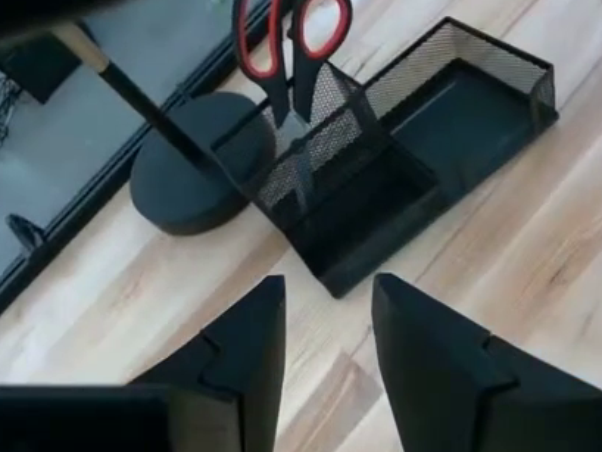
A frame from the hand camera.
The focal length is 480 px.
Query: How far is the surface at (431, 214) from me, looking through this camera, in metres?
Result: 0.347 metres
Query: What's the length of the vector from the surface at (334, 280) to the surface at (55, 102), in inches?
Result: 108.1 inches
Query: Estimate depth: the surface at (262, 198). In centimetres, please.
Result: 35.7 centimetres
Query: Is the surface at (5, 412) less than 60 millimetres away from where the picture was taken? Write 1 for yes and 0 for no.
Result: 1
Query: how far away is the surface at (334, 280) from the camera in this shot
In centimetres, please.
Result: 35.0 centimetres
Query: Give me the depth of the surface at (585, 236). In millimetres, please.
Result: 301 millimetres
